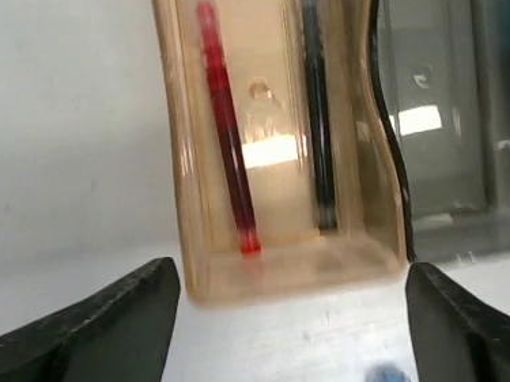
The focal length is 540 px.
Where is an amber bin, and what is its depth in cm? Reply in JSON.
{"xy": [278, 269], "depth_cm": 21.2}
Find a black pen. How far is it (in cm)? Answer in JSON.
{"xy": [317, 114], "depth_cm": 24.2}
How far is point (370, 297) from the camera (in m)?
0.266
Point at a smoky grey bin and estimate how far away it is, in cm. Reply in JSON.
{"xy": [429, 86], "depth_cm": 26.2}
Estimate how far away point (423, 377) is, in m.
0.125
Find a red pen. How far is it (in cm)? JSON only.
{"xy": [225, 127], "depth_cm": 23.6}
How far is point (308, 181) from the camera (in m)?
0.251
